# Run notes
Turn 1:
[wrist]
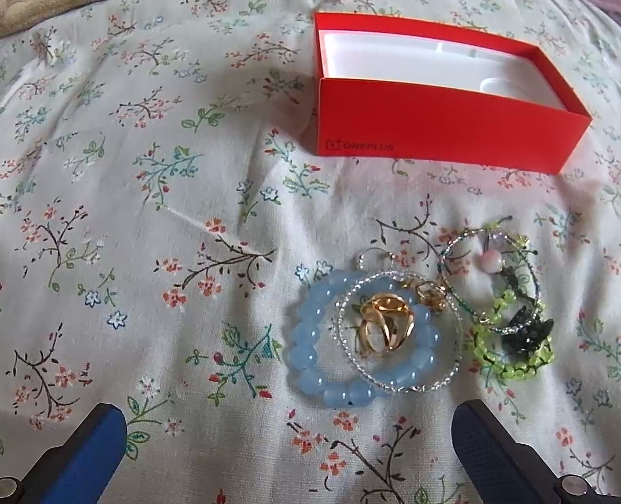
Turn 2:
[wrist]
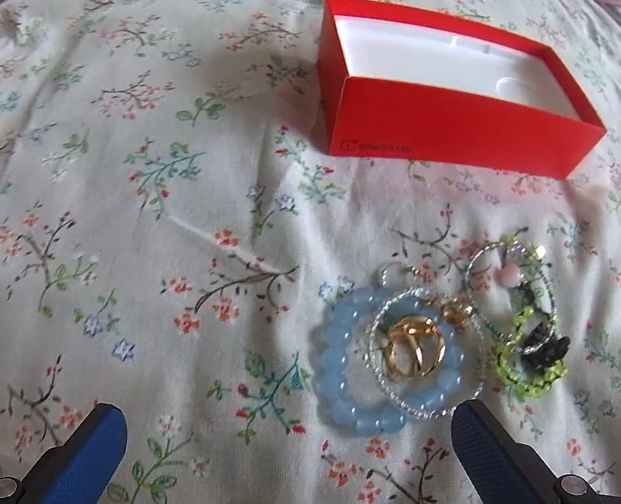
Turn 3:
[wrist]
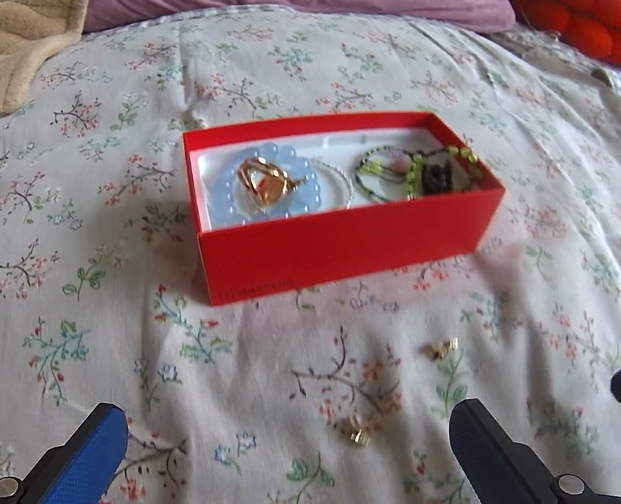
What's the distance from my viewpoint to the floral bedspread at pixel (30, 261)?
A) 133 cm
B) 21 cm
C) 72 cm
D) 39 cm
B
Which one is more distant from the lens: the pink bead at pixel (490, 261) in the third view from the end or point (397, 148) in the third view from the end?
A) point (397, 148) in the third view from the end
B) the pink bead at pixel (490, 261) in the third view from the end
A
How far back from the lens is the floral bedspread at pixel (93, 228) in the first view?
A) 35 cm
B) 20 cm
B
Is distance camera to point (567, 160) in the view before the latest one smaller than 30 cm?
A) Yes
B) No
A
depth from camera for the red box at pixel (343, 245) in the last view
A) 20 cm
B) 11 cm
A
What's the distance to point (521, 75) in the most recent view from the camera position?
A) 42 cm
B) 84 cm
A
